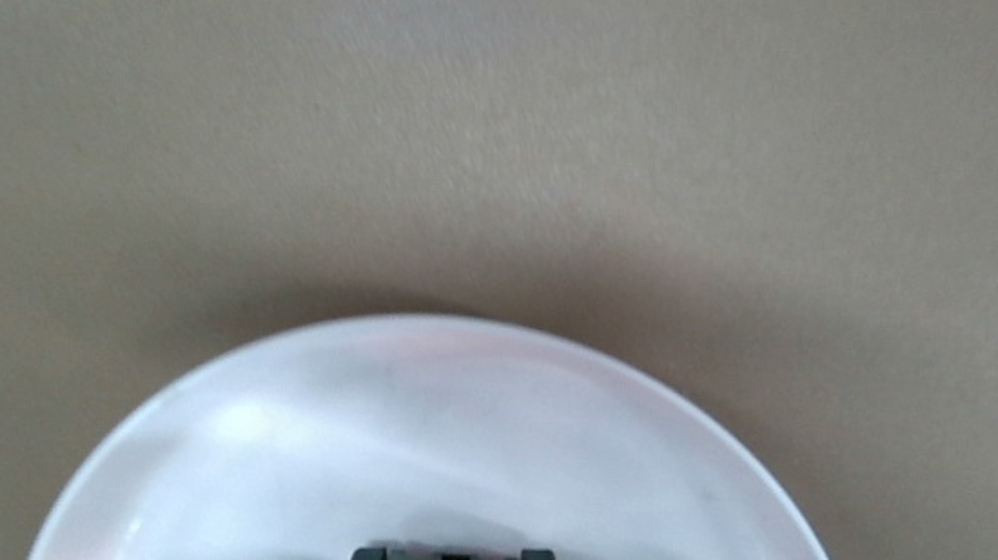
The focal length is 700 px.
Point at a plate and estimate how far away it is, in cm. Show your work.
Pixel: (403, 430)
Opposite edges: (50, 515), (810, 528)
Apparent span = sqrt((810 - 50)^2 + (528 - 515)^2) = 760 px
True span: about 15.3 cm
Depth = focal length * true span / apparent span = 700 * 15.3 / 760 = 14.1 cm
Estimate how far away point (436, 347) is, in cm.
13.7
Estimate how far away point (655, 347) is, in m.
0.15
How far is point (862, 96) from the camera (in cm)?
14.3
